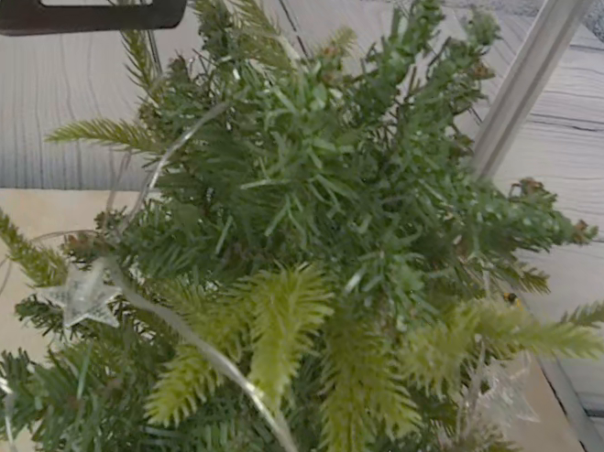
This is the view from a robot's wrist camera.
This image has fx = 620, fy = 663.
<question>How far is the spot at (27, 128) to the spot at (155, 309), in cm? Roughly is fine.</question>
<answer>~45 cm</answer>
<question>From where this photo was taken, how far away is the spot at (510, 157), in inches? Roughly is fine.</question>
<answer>~29 in</answer>
